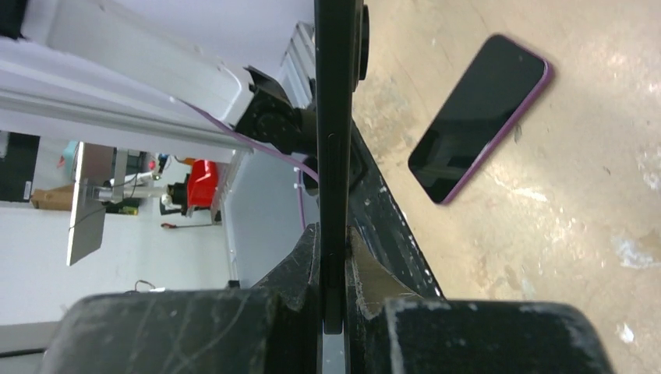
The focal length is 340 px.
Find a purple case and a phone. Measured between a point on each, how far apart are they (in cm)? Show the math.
Purple case: at (547, 75), depth ~ 24.3 cm
Phone: at (508, 74), depth ~ 26.8 cm
Difference across the image ~ 1.9 cm
Depth difference = 26.8 - 24.3 = 2.5 cm
Total distance = sqrt(difference across the image**2 + depth difference**2) = sqrt(1.9**2 + 2.5**2) = 3.1 cm
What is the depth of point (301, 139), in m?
0.436
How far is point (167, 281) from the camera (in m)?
2.538
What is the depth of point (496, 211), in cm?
27.5
